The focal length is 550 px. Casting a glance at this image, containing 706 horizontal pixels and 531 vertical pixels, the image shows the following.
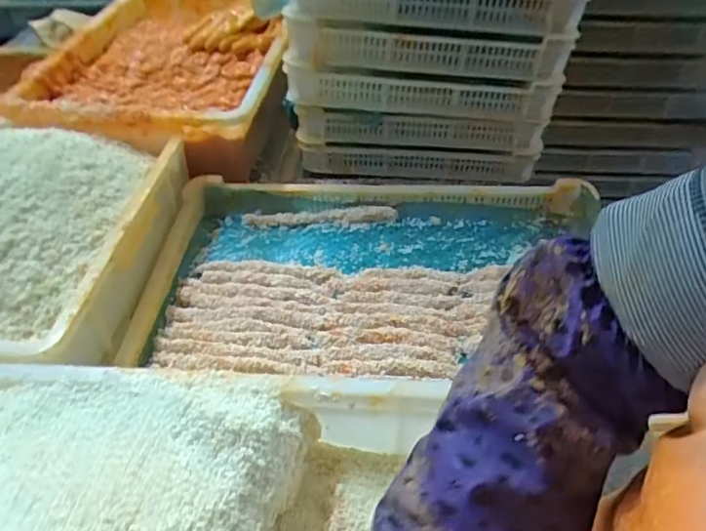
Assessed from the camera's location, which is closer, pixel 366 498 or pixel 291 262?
pixel 366 498

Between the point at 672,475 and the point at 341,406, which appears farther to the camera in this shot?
the point at 341,406

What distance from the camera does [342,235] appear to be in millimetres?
816

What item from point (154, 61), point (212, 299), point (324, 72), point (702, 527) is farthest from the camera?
point (154, 61)

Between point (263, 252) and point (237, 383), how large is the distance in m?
0.342

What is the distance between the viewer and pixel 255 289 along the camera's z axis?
0.720 m

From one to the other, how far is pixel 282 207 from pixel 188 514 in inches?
20.54

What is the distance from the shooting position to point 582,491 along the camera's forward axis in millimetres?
316

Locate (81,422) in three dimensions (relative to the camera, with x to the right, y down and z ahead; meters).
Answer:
(-0.232, 0.134, 0.468)

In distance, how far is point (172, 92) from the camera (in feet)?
3.584

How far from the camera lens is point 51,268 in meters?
0.625

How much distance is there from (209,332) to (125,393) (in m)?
0.194

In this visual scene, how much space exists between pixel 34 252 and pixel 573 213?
0.701m

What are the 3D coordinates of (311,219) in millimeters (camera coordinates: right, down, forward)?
(-63, -71, 837)

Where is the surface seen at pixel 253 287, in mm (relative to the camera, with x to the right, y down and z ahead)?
(-132, 29, 725)

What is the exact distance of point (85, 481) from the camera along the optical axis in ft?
1.355

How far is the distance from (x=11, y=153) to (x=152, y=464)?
1.649 ft

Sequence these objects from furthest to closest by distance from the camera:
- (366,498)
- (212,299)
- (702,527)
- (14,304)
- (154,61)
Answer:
1. (154,61)
2. (212,299)
3. (14,304)
4. (366,498)
5. (702,527)

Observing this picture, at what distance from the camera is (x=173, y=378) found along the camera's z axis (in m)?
0.497

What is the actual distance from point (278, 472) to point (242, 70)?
0.849 m

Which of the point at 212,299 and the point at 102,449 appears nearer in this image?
the point at 102,449

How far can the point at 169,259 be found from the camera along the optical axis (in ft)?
2.594

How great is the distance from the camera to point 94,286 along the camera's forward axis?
0.604 metres
